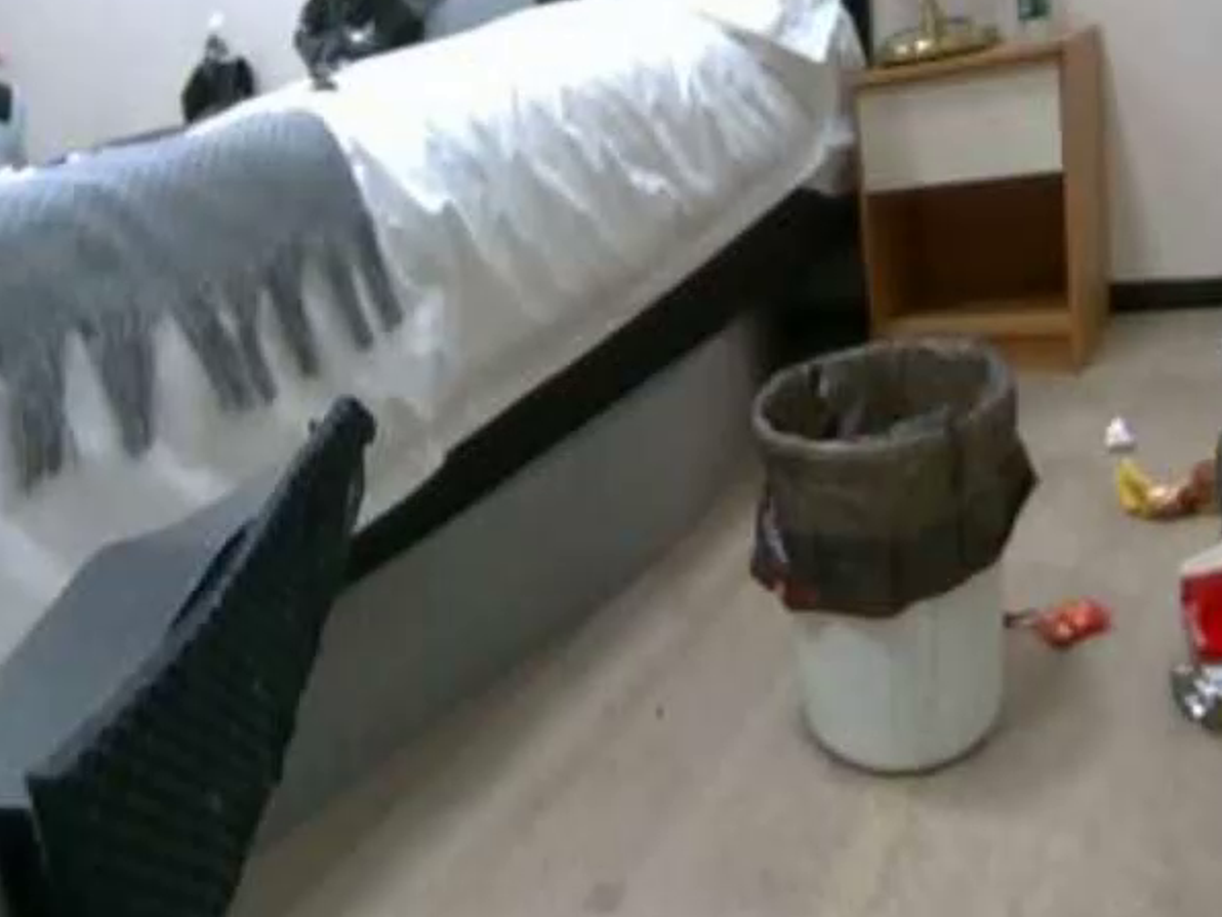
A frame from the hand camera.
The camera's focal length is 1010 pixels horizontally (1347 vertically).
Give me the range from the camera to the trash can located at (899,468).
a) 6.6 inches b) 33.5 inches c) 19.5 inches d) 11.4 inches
b
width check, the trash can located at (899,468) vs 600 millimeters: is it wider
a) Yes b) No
b
